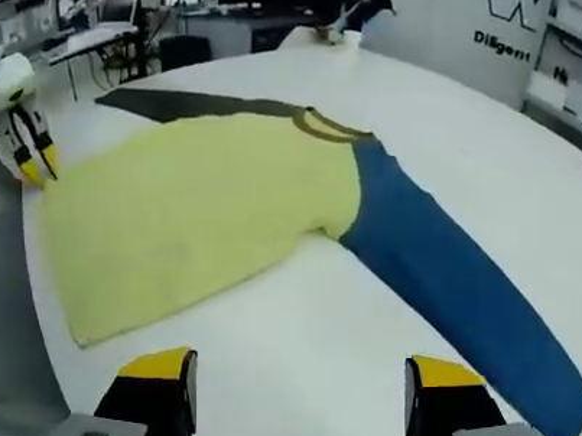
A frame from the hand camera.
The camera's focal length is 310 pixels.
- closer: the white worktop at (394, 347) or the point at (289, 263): white worktop at (394, 347)
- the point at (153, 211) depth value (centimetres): 29.3
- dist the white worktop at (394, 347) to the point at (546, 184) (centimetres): 47.2
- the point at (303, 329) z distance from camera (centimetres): 21.1
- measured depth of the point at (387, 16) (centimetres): 165.8
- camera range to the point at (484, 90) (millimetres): 2041
